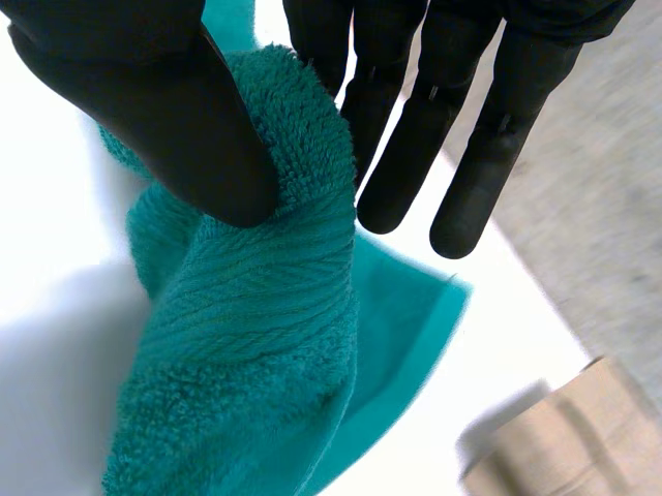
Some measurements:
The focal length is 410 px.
In this picture, how far from the camera is the spot at (524, 458)? [centimetres] A rough figure will do.
around 21 cm

The spot at (63, 352) is less than 6 cm from camera, true? Return a boolean.
false

Could you check which is nearer to the camera, the spot at (520, 111) or the spot at (494, 280)?
the spot at (520, 111)

